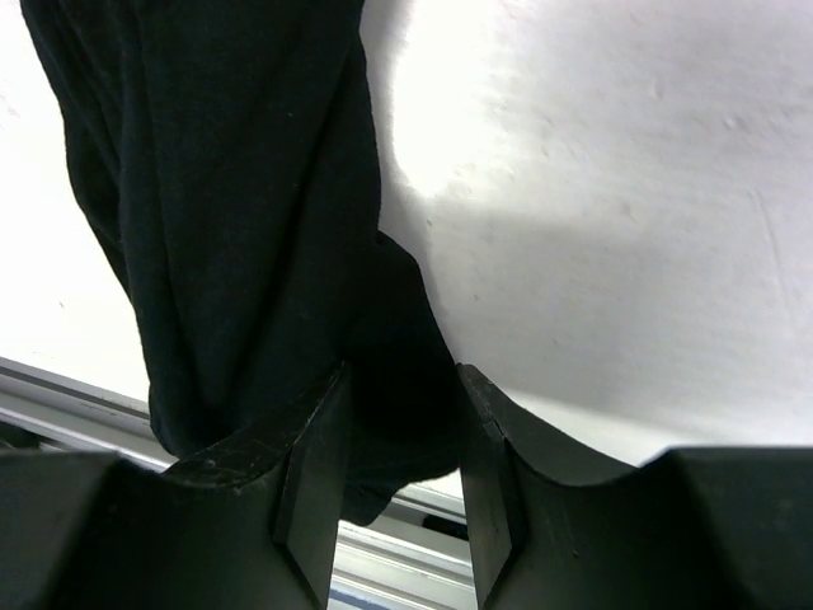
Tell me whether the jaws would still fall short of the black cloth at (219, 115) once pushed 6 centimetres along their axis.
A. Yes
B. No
B
